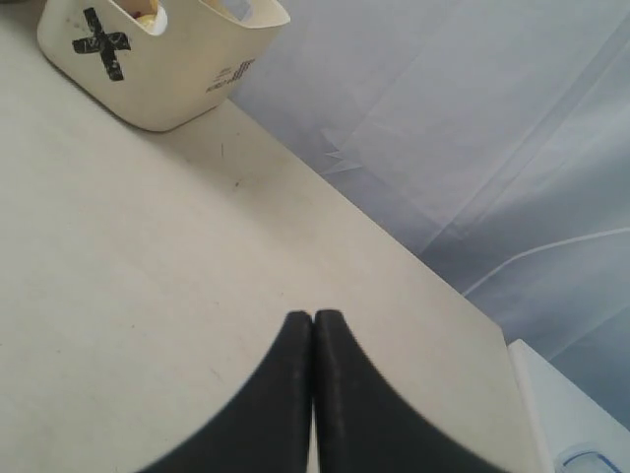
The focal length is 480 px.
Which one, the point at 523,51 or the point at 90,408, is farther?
the point at 523,51

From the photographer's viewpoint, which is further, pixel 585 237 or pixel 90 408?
pixel 585 237

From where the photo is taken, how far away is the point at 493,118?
728mm

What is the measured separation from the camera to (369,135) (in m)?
0.791

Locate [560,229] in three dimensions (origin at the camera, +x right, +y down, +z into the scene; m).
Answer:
(0.387, 0.021, 0.766)

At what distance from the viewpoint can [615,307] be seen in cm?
79.2

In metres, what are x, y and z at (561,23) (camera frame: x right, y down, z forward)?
(0.332, -0.258, 0.656)

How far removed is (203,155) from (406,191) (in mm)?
396

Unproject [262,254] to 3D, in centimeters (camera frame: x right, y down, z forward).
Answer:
(-5.0, 3.8, 47.2)

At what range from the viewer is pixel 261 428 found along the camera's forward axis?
0.069 metres

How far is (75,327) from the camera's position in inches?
11.67

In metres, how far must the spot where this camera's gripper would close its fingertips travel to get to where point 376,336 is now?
0.397

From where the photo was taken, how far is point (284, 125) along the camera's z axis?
822mm

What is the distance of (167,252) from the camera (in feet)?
1.282

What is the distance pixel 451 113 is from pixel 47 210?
1.911 ft

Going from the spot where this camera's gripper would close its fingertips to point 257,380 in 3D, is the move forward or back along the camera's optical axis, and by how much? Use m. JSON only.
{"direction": "back", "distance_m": 0.036}

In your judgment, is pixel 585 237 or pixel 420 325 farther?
pixel 585 237

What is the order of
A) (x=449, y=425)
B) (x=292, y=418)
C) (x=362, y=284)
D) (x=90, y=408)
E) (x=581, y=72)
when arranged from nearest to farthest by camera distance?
(x=292, y=418) → (x=90, y=408) → (x=449, y=425) → (x=362, y=284) → (x=581, y=72)

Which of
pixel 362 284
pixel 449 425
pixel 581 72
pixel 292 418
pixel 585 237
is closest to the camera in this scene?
pixel 292 418

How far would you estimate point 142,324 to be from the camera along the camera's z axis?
0.329 metres

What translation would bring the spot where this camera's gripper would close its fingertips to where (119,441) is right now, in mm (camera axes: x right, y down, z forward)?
(-105, 91, 147)

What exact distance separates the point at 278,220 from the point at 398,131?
328 mm

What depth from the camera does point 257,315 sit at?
0.406 metres

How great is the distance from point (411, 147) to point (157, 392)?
1.919ft

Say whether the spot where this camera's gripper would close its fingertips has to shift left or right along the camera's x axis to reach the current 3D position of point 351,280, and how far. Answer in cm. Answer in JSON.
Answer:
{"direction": "right", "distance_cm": 4.4}

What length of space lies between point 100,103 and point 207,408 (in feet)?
1.021

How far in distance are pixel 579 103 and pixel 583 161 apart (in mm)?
85
